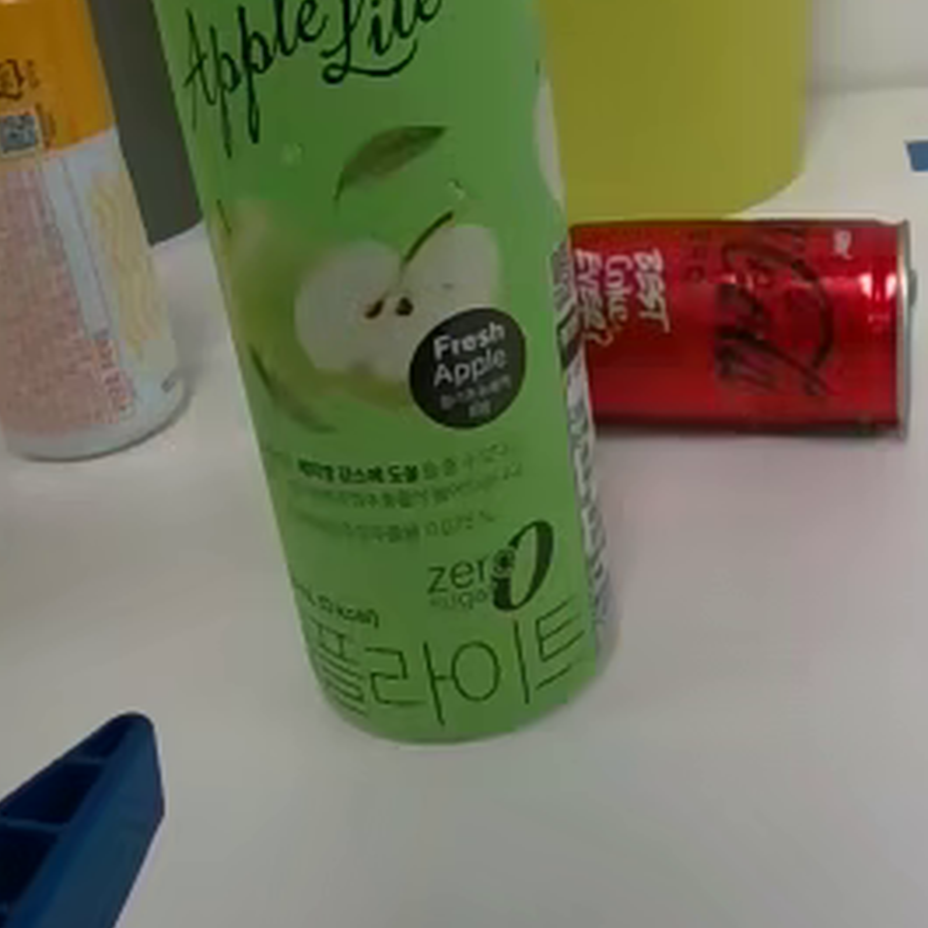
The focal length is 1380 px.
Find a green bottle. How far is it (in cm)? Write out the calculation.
Pixel: (379, 239)
Endpoints: (191, 155), (548, 104)
Apparent size = sqrt((548 - 191)^2 + (155 - 104)^2) = 361 px
Physical size ≈ 5.9 cm
Depth = focal length * physical size / apparent size = 1380 * 5.9 / 361 = 22.6 cm
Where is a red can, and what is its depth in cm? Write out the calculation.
Pixel: (737, 327)
Endpoints: (742, 222), (742, 432)
Apparent size = 432 - 222 = 210 px
Physical size ≈ 5.5 cm
Depth = focal length * physical size / apparent size = 1380 * 5.5 / 210 = 36.1 cm
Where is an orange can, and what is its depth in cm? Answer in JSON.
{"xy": [26, 201], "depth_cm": 35.5}
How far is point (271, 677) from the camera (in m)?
0.292
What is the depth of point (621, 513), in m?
0.339
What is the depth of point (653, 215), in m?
0.512
